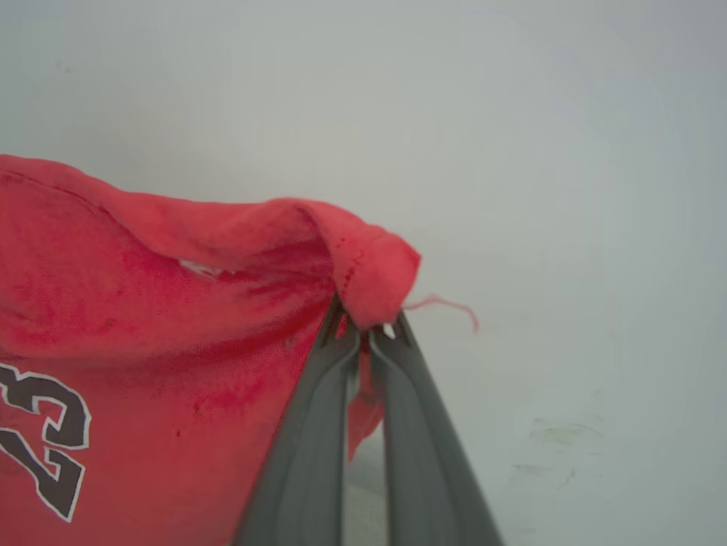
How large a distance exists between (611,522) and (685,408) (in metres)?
0.260

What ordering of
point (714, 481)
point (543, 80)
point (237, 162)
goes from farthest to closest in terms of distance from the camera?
point (714, 481) → point (237, 162) → point (543, 80)

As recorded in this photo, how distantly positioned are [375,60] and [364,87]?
0.024 meters

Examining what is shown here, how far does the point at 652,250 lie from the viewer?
34.7 centimetres

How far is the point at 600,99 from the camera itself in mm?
302

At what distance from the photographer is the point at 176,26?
33.2cm

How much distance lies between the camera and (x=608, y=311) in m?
0.386

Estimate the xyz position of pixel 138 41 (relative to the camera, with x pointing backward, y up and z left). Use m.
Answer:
(-0.345, 0.224, 0.218)

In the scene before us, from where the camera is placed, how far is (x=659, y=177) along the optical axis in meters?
0.315

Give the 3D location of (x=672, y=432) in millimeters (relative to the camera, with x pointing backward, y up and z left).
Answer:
(-446, -197, -381)

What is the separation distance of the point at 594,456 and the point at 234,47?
64.3 cm

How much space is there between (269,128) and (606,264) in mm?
357

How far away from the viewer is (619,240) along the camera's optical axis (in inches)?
13.71

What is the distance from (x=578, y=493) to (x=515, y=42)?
59.7cm

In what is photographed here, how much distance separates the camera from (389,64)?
31.7cm

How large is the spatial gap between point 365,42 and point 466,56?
8.7cm

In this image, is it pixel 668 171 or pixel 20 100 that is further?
pixel 20 100

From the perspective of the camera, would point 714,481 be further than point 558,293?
Yes

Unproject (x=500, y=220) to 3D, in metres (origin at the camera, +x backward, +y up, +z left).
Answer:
(-0.361, 0.052, -0.133)

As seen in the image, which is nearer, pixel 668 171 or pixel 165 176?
pixel 668 171

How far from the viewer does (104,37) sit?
350 millimetres

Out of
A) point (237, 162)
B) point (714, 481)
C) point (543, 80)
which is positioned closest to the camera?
point (543, 80)

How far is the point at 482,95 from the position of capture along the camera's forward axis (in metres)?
0.316
